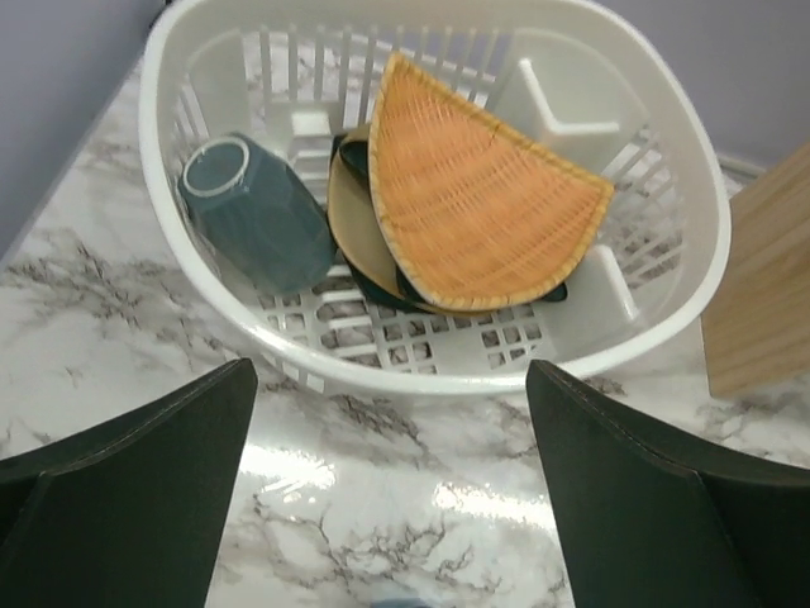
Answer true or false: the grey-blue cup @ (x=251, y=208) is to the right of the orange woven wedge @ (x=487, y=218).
false
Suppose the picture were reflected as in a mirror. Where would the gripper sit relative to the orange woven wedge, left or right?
right
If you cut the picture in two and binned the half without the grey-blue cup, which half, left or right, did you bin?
right
